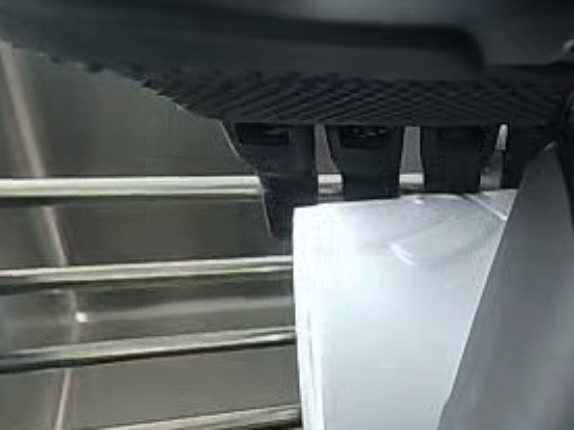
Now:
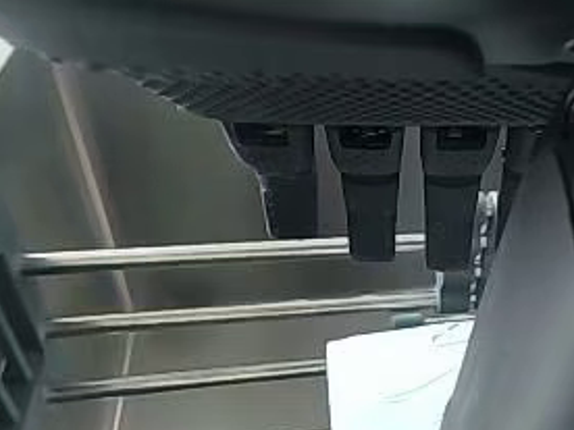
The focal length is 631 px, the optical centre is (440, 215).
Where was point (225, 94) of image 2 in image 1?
on the gripper
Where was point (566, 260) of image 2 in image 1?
on the gripper
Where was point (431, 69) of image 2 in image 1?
on the gripper
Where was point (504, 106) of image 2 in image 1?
on the gripper
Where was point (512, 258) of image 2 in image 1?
on the gripper
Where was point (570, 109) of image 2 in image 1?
on the gripper
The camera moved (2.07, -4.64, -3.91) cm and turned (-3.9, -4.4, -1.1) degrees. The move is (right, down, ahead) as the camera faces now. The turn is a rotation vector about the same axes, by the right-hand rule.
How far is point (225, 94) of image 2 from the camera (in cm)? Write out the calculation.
Same point in image 1: it moves with the camera, so can't triangulate
Depth ≈ 8.8 cm
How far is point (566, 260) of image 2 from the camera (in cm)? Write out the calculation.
Same point in image 1: it moves with the camera, so can't triangulate
Depth ≈ 7.1 cm
